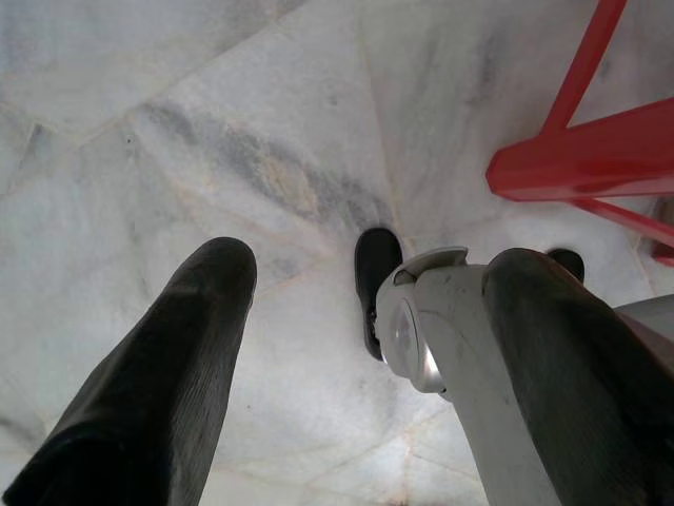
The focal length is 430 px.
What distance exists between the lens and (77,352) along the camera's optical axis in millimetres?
638

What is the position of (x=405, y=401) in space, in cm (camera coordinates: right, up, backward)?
(10.2, -22.8, -64.6)

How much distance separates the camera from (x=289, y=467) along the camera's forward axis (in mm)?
660

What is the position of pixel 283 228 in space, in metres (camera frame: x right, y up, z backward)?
(-0.078, 0.033, -0.609)

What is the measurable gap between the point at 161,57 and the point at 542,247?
0.60m

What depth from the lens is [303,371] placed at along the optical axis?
638mm

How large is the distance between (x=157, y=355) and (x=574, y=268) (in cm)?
66.3

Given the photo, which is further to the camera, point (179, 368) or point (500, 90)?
point (500, 90)

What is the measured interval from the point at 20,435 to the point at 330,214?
0.59m

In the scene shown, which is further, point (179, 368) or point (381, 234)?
point (381, 234)

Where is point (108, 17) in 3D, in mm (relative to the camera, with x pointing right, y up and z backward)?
(-307, 313, -568)

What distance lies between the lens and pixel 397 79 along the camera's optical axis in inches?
22.92

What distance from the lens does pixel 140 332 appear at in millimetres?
64

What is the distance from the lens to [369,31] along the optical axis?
0.57 m

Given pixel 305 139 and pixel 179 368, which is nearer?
pixel 179 368

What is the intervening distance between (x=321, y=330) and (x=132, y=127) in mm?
392

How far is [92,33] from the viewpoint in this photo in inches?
22.47

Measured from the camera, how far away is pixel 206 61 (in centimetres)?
57.6

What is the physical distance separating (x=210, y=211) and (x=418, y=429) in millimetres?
453

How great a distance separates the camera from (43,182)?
1.972 ft

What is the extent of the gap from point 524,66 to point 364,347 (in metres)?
0.46
